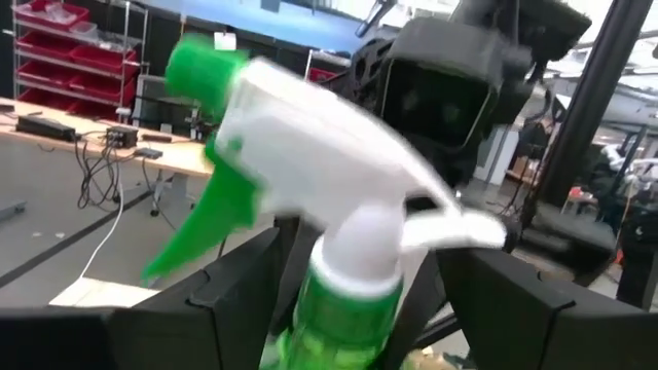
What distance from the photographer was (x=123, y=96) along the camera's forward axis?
161.54 inches

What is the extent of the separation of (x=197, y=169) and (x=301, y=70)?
10.877ft

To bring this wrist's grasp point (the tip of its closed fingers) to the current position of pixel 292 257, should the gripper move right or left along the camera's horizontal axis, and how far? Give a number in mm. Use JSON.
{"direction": "left", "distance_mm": 25}

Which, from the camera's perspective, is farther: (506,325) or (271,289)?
(271,289)

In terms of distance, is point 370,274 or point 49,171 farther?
point 49,171

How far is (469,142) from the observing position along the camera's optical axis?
15.2 cm

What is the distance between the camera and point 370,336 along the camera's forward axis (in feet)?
0.309

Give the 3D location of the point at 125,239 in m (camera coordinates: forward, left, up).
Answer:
(2.381, 1.484, -0.375)

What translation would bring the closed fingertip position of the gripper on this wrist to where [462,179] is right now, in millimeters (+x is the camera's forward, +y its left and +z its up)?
(56, -55, 23)

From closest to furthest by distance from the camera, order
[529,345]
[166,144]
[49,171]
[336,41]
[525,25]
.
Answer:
[529,345], [525,25], [166,144], [49,171], [336,41]

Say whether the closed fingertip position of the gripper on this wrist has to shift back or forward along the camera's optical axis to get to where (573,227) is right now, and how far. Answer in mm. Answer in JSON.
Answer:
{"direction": "forward", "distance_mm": 29}

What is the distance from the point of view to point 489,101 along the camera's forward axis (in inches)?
5.26

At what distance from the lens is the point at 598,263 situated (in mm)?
141

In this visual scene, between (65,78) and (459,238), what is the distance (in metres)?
5.268

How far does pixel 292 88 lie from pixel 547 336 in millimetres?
72

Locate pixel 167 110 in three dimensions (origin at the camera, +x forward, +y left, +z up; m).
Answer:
(2.749, 1.368, 0.644)

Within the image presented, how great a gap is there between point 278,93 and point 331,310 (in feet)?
0.195

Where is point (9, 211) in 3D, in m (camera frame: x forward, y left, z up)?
(2.346, 2.291, -0.166)

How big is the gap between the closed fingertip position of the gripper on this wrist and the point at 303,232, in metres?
0.031

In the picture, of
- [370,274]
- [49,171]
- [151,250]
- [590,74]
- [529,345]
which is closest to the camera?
[529,345]

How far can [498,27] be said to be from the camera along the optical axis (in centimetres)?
17.1

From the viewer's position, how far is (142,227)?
2589mm

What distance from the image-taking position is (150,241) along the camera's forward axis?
8.008 ft

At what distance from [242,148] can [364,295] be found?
5.0 centimetres

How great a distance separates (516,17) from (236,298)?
0.604 ft

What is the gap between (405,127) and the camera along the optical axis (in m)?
0.160
